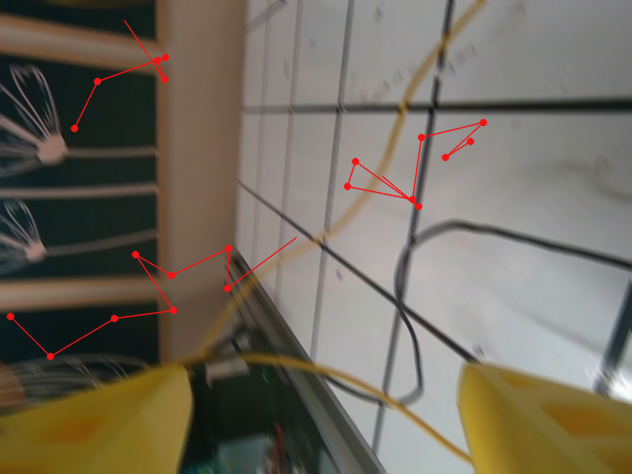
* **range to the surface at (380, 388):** 23 centimetres.
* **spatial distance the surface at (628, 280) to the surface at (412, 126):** 12 centimetres.
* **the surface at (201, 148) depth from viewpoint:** 60 centimetres.
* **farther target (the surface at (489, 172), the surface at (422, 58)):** The surface at (422, 58).
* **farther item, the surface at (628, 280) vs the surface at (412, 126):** The surface at (412, 126).
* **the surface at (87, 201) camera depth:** 57 centimetres.
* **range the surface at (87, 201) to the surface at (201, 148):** 18 centimetres.
